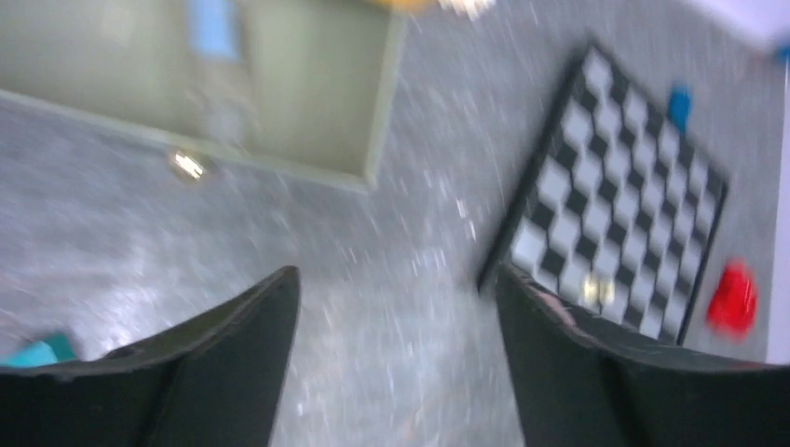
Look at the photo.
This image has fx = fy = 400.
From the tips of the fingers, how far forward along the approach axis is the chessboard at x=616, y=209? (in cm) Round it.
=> I'd say 22 cm.
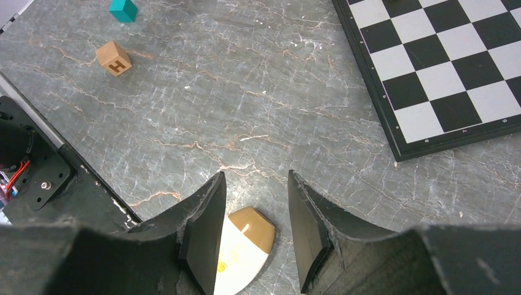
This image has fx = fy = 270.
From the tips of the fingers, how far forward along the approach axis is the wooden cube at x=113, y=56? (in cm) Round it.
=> I'd say 24 cm.
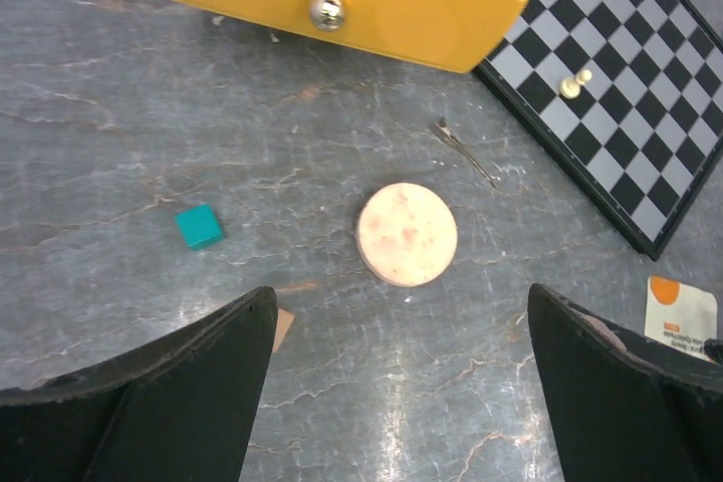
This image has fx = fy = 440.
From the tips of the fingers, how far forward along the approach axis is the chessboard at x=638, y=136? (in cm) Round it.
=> I'd say 30 cm.
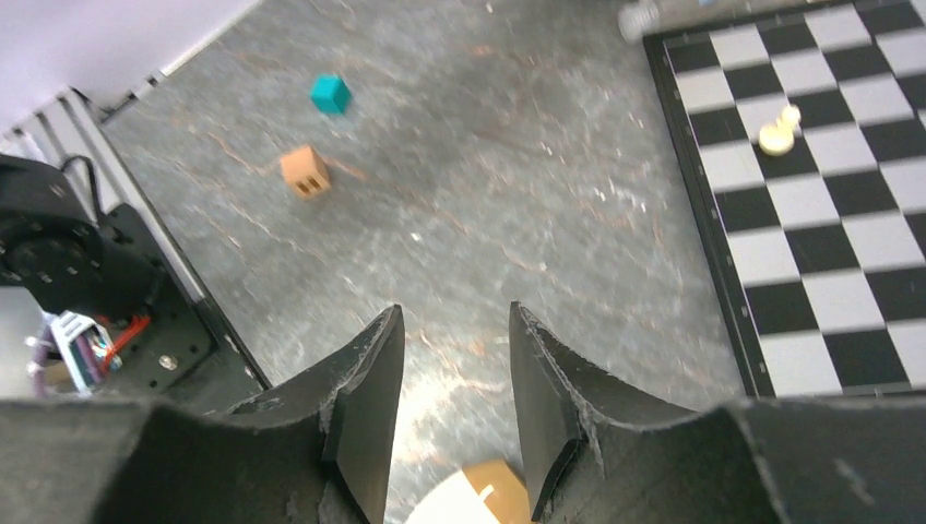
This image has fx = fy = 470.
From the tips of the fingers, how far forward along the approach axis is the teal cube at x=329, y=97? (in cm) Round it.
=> I'd say 31 cm.
